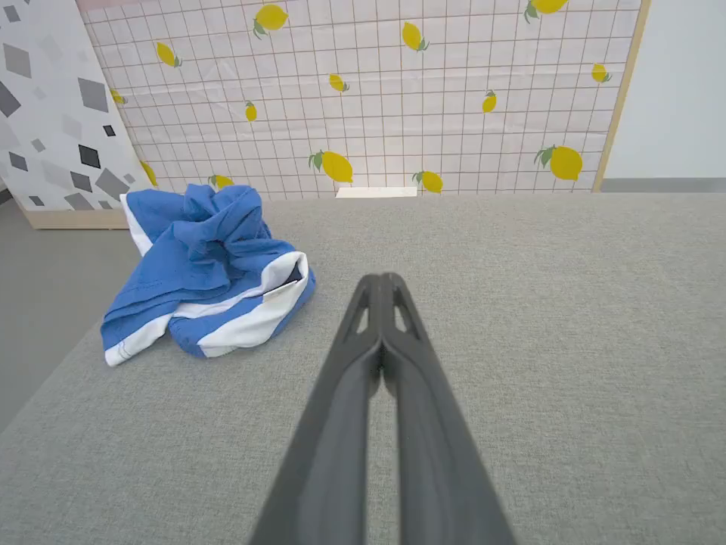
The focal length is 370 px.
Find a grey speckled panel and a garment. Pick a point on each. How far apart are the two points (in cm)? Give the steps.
Grey speckled panel: at (20, 98), depth ≈ 97.7 cm
Garment: at (209, 276), depth ≈ 31.5 cm
Gap across the image ≈ 94.1 cm
Depth gap = 97.7 − 31.5 = 66.2 cm
Distance = √(gap across the image² + depth gap²) = √(94.1² + 66.2²) = 115.1 cm
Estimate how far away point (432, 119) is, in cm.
89.2
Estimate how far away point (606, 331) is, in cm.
27.3
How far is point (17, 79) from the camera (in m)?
0.948
